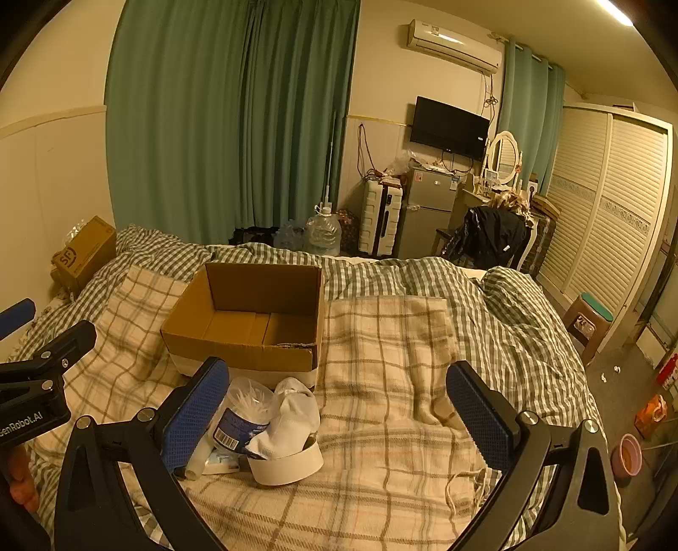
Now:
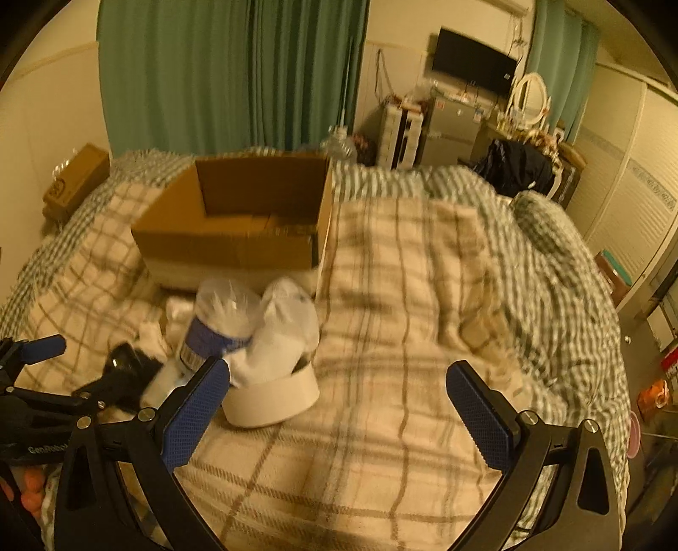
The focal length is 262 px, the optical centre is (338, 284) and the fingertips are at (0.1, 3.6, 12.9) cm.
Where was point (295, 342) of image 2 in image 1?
[304, 427]
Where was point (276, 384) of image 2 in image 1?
[292, 457]
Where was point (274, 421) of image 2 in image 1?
[293, 481]
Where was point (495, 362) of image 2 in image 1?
[460, 428]
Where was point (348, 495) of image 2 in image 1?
[349, 526]
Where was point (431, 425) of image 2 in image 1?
[408, 479]
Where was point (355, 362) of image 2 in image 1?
[348, 438]
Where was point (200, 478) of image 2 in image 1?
[245, 520]
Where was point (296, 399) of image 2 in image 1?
[307, 466]
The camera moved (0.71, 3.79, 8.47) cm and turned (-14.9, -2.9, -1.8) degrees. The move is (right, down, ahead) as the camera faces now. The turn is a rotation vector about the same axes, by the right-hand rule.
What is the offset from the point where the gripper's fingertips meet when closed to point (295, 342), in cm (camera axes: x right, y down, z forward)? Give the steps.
In image 1: (304, 427)
Lens distortion: too large to triangulate
Depth ~ 20.3 cm
Right of the camera ~ -3.5 cm
Down from the camera ~ 4.6 cm
Offset = (right, down, depth) - fingertips = (-3.5, 4.6, 20.3) - (0.1, 3.6, 12.9) = (-3.6, 1.0, 7.4) cm
Would the fingertips close on that exact spot? no
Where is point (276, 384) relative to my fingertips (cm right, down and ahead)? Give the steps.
In image 1: (292, 457)
Lens distortion: too large to triangulate
Depth ~ 16.6 cm
Right of the camera ~ -4.3 cm
Down from the camera ~ 6.8 cm
Offset = (right, down, depth) - fingertips = (-4.3, 6.8, 16.6) - (0.1, 3.6, 12.9) = (-4.4, 3.2, 3.7) cm
Would the fingertips close on that exact spot? no
